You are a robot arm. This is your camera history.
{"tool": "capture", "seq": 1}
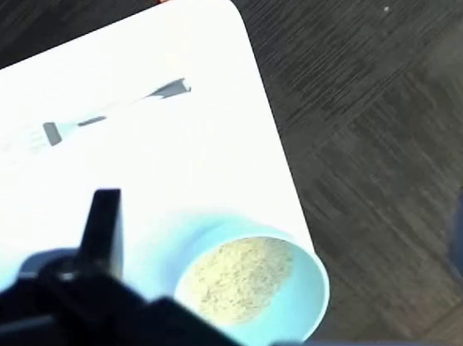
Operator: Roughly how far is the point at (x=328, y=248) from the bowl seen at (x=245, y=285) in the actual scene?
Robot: approximately 89.6 cm
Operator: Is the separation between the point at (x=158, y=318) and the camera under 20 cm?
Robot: yes
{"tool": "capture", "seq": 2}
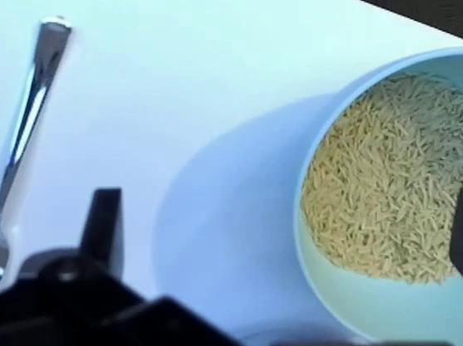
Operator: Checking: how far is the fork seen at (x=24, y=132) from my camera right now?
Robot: approximately 32.1 cm
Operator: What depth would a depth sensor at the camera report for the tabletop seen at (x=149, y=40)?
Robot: approximately 32.9 cm
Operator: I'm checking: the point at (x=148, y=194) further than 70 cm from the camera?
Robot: no
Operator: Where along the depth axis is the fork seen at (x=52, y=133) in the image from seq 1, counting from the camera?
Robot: approximately 54.8 cm
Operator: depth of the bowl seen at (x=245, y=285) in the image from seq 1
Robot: approximately 67.0 cm
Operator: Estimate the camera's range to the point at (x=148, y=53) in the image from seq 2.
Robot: approximately 33.0 cm
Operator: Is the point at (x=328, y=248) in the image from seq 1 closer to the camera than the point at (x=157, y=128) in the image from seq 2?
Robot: no
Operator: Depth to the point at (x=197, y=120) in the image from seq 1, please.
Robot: approximately 58.1 cm
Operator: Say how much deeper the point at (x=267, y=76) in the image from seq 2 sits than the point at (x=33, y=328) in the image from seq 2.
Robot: approximately 23.8 cm
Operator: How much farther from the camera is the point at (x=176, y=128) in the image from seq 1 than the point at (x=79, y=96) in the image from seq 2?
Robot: 25.2 cm
